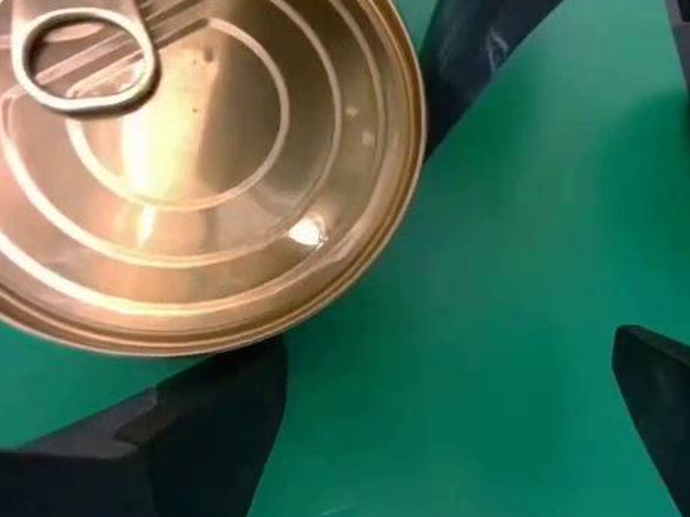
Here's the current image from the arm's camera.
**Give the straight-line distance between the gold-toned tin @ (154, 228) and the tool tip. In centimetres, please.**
6.5 cm

